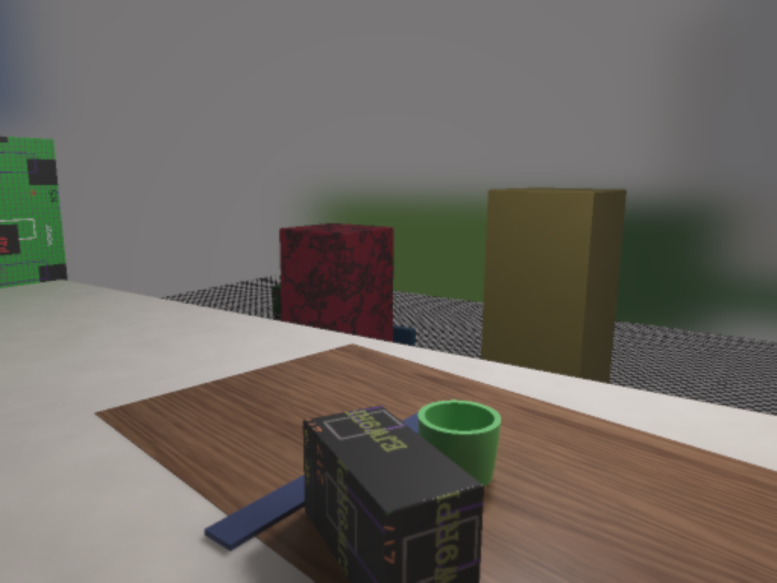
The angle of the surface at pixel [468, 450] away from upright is 4 deg.
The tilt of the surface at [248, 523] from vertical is 89 deg.
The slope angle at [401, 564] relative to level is 90 deg.
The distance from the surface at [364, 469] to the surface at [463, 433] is 111 millimetres.
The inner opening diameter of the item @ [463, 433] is 52 millimetres.
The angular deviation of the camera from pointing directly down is 79 deg.
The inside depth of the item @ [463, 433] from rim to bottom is 40 millimetres.
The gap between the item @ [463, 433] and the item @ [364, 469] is 33 millimetres.
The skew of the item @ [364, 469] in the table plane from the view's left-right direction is 63 deg.
